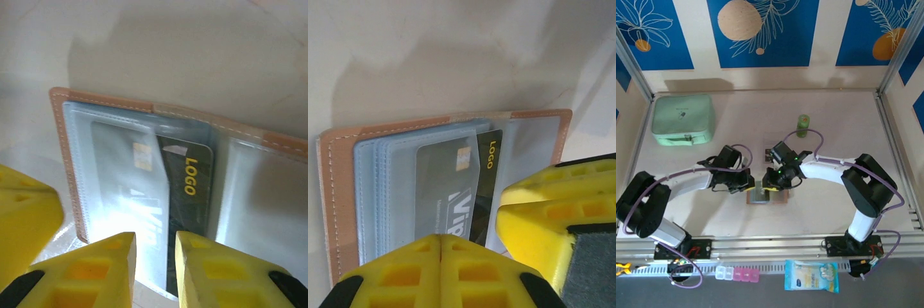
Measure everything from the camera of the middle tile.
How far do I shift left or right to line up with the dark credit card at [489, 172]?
2.7 centimeters right.
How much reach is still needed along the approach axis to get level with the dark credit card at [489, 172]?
5.3 centimeters.
